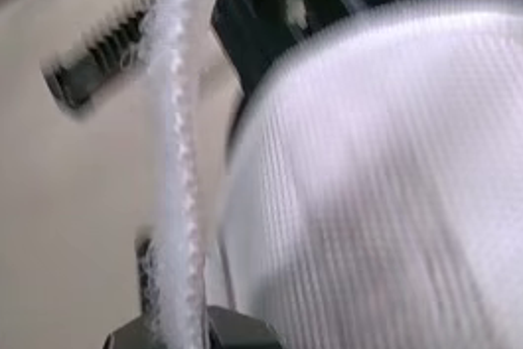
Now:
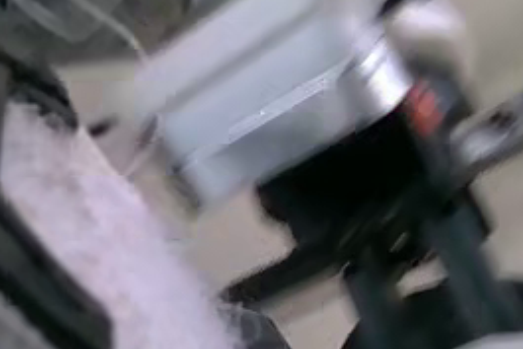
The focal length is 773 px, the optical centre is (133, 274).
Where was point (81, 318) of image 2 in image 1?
on the gripper
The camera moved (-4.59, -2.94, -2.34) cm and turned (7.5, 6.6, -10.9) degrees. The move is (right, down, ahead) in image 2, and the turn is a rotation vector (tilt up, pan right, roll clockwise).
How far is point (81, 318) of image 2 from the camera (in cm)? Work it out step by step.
Match in image 1: it moves with the camera, so can't triangulate
Depth by eye: about 7.1 cm
